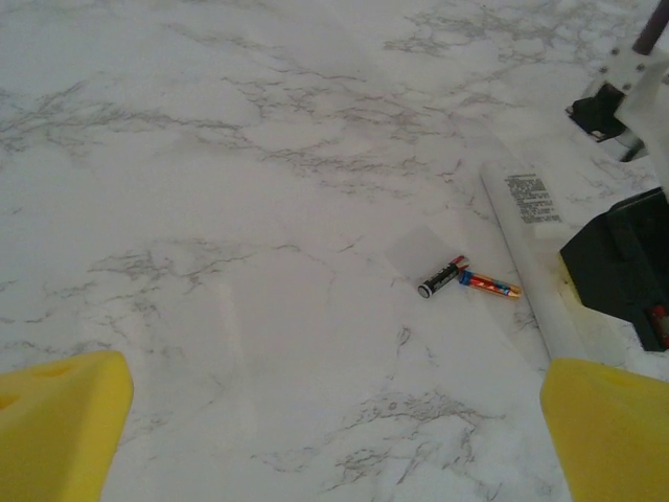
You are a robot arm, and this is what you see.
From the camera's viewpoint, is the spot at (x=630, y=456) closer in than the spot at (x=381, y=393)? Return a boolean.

true

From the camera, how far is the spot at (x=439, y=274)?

approximately 28 centimeters

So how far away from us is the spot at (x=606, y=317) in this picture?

approximately 28 centimeters

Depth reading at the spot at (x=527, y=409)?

approximately 26 centimeters

